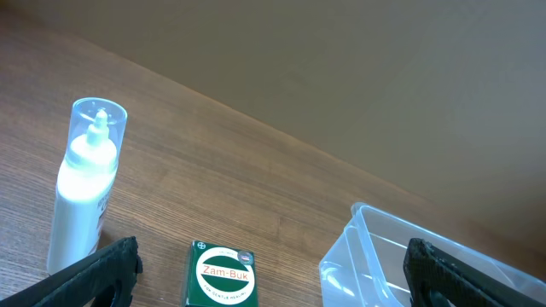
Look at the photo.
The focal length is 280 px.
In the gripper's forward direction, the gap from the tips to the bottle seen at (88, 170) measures 68 mm.
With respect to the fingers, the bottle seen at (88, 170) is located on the left.
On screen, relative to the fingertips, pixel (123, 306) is lower.
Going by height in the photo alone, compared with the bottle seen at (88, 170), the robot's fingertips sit lower.
